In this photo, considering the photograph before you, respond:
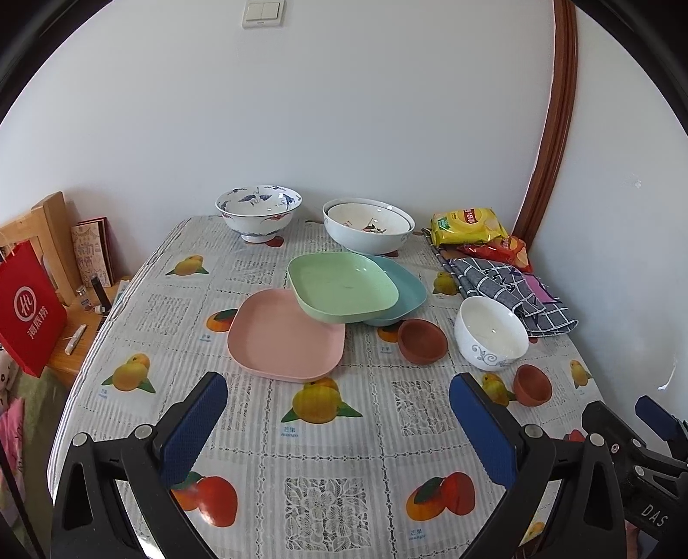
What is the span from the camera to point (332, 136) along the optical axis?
55.3 centimetres

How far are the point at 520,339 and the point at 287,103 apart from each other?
64.2 centimetres

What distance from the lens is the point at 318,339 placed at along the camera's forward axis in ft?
1.104

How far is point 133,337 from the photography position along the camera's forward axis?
287 millimetres

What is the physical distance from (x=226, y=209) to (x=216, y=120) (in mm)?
231

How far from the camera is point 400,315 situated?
1.252 ft

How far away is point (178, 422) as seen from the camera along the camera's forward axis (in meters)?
0.064

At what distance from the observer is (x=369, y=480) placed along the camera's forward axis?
206 mm

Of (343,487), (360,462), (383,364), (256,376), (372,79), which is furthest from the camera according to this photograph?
(372,79)

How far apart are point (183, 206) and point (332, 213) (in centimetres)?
39.6

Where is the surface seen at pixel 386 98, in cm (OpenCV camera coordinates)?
(9.9, -42.1, 50.8)

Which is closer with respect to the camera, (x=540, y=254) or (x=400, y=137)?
(x=400, y=137)

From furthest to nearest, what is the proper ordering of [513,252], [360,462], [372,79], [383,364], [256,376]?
[513,252] → [372,79] → [383,364] → [256,376] → [360,462]

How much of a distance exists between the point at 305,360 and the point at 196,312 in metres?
0.185

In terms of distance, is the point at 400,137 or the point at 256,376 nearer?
the point at 256,376

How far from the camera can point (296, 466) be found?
209mm

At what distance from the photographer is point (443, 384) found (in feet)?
1.026

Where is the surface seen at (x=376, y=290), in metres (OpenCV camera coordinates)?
(0.047, 0.016, 0.383)

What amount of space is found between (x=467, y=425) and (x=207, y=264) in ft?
1.559

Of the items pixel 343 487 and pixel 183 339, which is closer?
pixel 343 487

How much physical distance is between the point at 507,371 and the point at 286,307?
0.353m

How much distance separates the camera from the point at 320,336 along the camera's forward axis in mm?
340

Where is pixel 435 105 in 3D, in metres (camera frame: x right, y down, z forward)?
(0.222, -0.427, 0.520)
